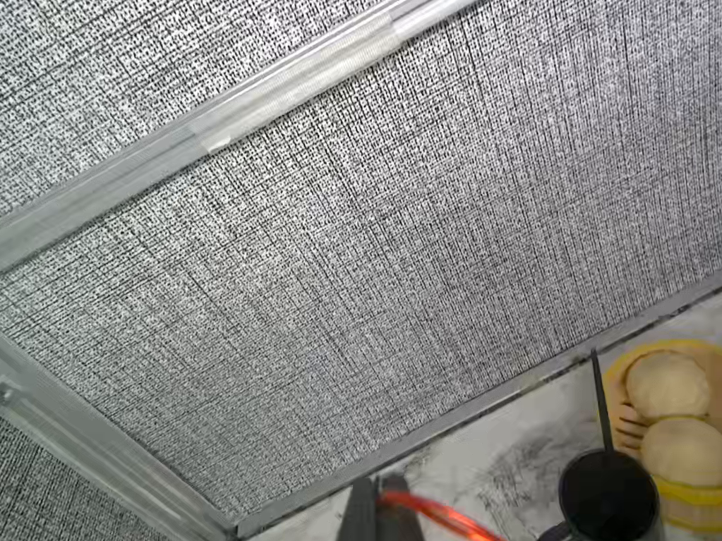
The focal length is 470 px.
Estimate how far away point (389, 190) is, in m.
0.505
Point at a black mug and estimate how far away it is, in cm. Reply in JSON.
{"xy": [609, 477], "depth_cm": 43.7}
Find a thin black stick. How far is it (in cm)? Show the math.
Position in the image: (600, 386)
Edge pixels: (593, 350), (609, 452)
Size in pixels = sqrt((609 - 593)^2 + (452 - 350)^2) = 103 px
Real size: about 9.0 cm
Depth = focal length * real size / size in pixels = 470 * 9.0 / 103 = 41.1 cm
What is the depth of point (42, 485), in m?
0.502
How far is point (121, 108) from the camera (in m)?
0.413
